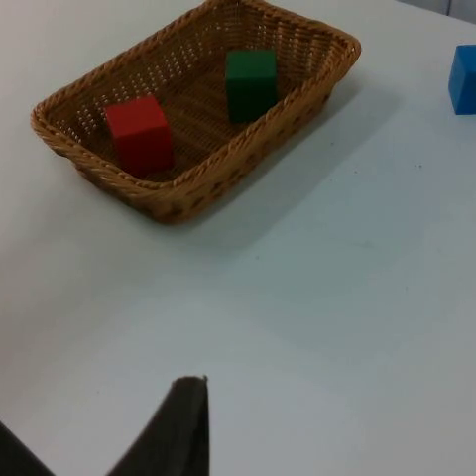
Q: How wide does the hand have to open to take the red cube at (140, 131)? (Unit: mm) A rough figure will do. Tell me briefly.
A: 50 millimeters or so.
Q: How far from the wicker basket at (178, 64) is the green cube at (250, 71)? (Unit: mm) A rough figure will do. Tell me briefly.
A: approx 109 millimeters
Q: Estimate the distance between the camera and the wicker basket. (Unit: mm) A rough figure will do. Tell me briefly.
A: Close to 653 millimeters.
